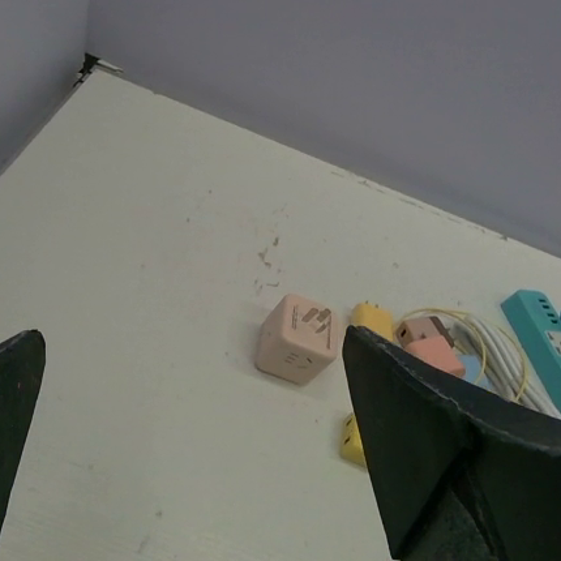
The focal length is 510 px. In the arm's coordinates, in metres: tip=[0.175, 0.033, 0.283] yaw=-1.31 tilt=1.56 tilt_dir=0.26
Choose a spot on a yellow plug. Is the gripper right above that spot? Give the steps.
Yellow plug: pixel (369, 316)
Where the gripper would land: (95, 540)
Gap right in the image ~ 0.249 m
Gap up in the image ~ 0.218 m
Image right, in the arm's axes = (cos(yaw), sin(yaw)) = (cos(-1.31), sin(-1.31)) = (0.258, -0.966)
Image up, in the arm's axes = (-sin(yaw), cos(yaw)) = (0.966, 0.258)
Move = gap right * image right + gap up * image up = 0.249 * (0.258, -0.966) + 0.218 * (0.966, 0.258) = (0.275, -0.184) m
Goal = tip + move = (0.175, 0.033) + (0.275, -0.184) = (0.450, -0.151) m
Distance to move = sqrt(0.275**2 + (-0.184)**2) = 0.331 m
Lined up (within 0.02 m)? 0.331 >= 0.02, so no
